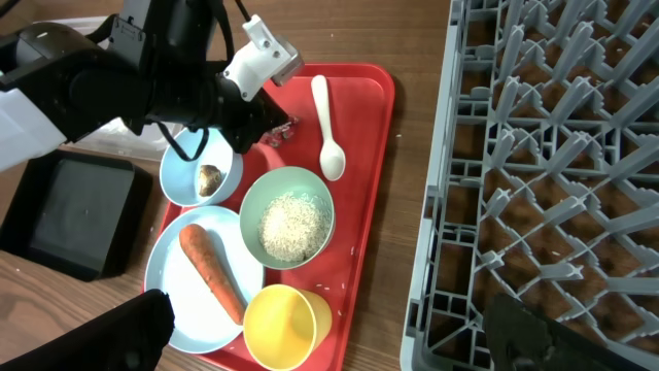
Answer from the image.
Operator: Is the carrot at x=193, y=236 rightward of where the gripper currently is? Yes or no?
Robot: no
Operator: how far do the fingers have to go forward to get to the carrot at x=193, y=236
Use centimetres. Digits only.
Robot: 28.8
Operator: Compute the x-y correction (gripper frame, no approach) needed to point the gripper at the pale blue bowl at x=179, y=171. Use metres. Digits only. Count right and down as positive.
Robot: -0.204, 0.103
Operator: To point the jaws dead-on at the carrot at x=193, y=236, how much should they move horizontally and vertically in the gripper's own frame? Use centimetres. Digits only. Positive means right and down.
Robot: -17.2, 16.6
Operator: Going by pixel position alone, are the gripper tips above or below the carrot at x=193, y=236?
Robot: below
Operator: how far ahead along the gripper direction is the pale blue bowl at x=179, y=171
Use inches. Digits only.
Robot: 13.8
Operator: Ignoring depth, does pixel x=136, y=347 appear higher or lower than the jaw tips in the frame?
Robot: lower
